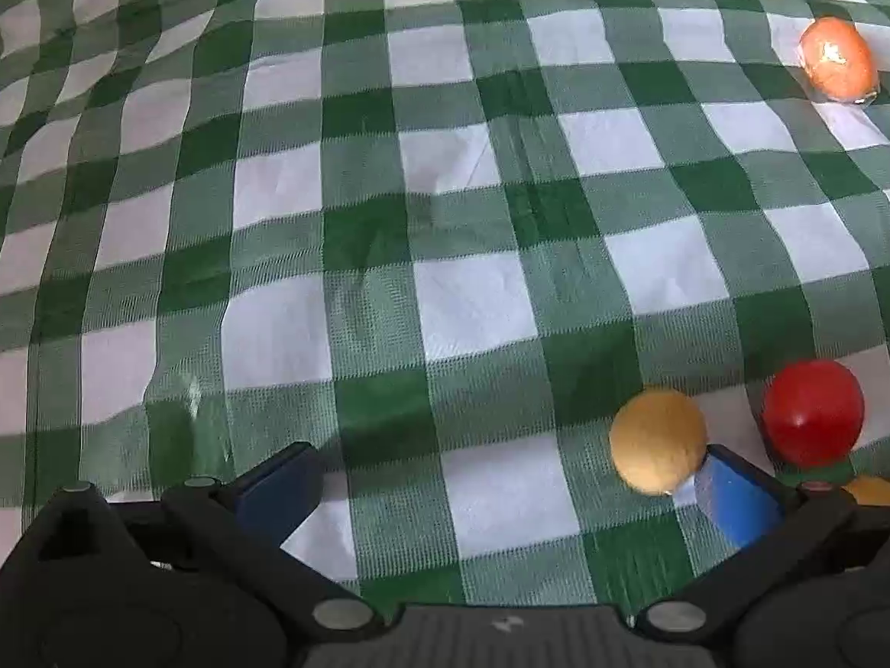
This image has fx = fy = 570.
Of the two ends of the x-interval covering the red fruit @ column 815, row 400 and the golden-brown fruit @ column 658, row 434, which, left or right, is set by the red fruit @ column 815, row 400?

right

Scanning the image like a line of Arabic text, which would you come to first, the golden-brown fruit @ column 658, row 434 or the red fruit @ column 815, row 400?

the red fruit

